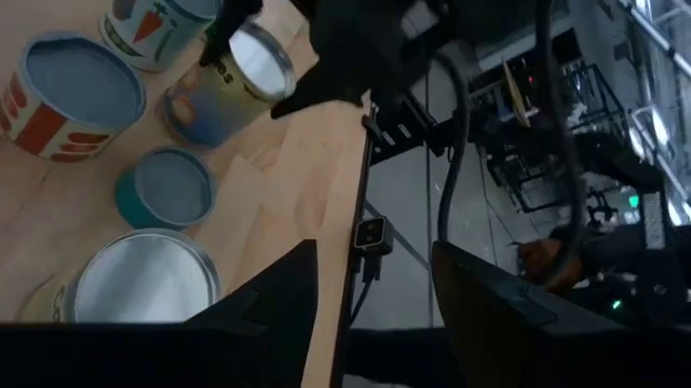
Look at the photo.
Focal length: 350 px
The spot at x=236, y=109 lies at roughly 11.0 inches from the camera.
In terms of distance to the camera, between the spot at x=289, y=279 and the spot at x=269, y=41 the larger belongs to the spot at x=269, y=41.
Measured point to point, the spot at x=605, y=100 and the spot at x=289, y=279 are 167.3 inches apart.
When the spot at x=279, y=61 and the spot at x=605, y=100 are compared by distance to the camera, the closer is the spot at x=279, y=61.
